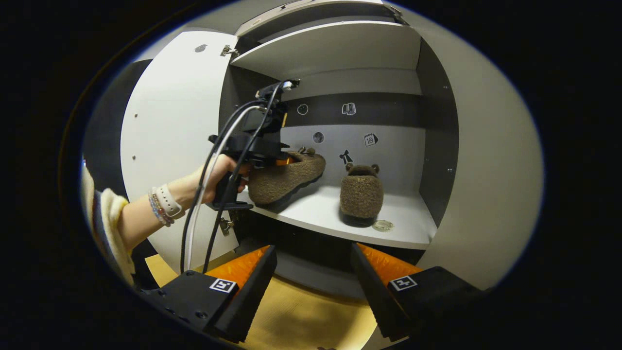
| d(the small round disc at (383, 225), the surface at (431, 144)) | 25.0 cm |
